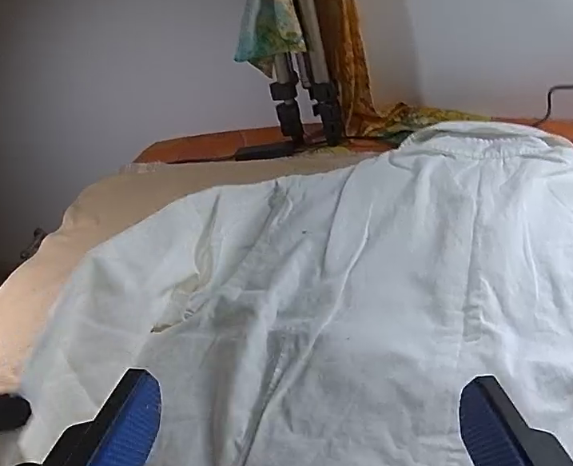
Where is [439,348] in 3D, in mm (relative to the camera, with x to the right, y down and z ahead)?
(92, 69, 278)

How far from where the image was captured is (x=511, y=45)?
44.1cm

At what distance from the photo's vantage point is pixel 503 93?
1.574ft

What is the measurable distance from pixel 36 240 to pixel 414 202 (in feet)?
3.14

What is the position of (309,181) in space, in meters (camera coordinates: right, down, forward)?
(0.022, -0.050, 0.466)

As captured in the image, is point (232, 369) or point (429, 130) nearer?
point (232, 369)

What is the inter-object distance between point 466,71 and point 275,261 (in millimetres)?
298

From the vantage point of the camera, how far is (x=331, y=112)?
0.51 meters

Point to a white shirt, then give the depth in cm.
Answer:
(421,346), 28.3 cm

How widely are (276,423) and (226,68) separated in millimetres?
457

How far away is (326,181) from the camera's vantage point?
0.46 m

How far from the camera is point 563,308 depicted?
0.900ft

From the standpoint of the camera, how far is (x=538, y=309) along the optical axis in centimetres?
27.9

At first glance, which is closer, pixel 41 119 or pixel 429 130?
pixel 429 130

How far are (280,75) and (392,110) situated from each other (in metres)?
0.13

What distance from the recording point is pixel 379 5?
1.541ft

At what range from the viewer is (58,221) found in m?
0.98

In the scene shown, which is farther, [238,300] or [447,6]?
[447,6]
